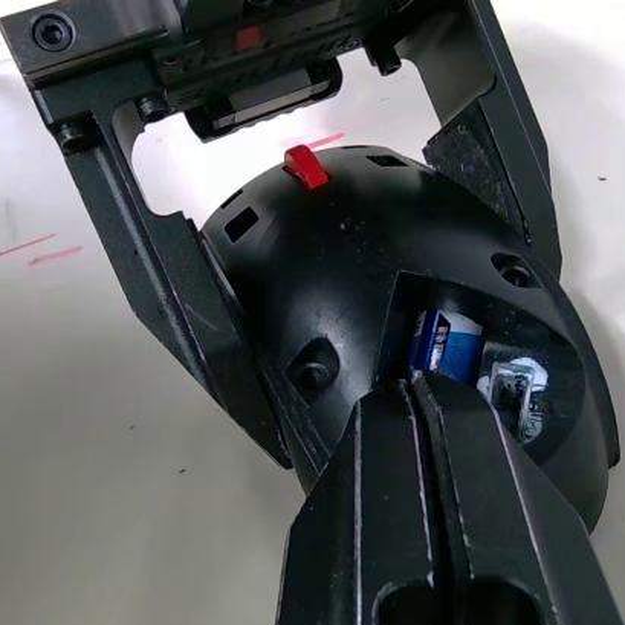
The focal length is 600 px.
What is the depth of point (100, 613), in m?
0.101
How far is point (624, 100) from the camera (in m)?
0.161
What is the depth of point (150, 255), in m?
0.099
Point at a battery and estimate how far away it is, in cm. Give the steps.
Location: (446, 347)
Endpoints: (413, 338), (480, 352)
Apparent span = sqrt((480 - 413)^2 + (352 - 338)^2) = 68 px
Actual span ≈ 1.2 cm
Depth = focal length * actual span / apparent span = 600 * 1.2 / 68 = 10.6 cm
